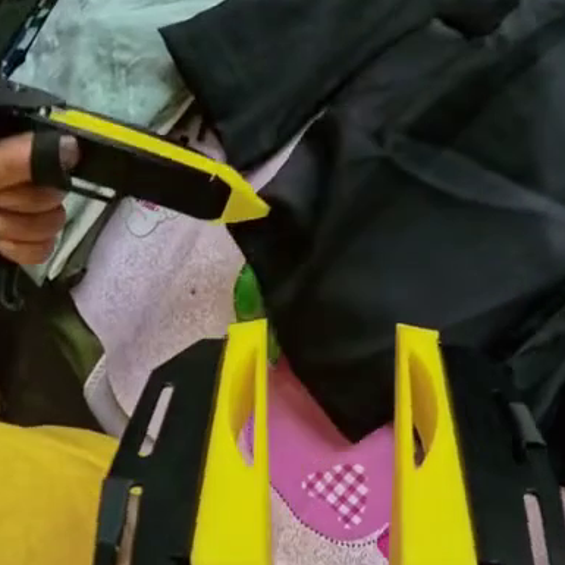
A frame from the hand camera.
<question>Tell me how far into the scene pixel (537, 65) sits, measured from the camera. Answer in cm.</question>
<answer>19.8 cm</answer>
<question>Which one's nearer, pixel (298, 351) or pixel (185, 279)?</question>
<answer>pixel (298, 351)</answer>
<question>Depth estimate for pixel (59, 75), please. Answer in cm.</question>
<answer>42.8 cm</answer>
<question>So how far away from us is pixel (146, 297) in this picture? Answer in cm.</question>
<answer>37.9 cm</answer>
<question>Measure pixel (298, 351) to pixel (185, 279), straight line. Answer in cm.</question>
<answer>13.8 cm</answer>
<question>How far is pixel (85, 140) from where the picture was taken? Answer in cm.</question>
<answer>17.6 cm</answer>
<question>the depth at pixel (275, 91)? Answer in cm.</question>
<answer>32.6 cm</answer>
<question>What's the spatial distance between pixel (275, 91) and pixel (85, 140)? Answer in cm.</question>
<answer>19.4 cm</answer>
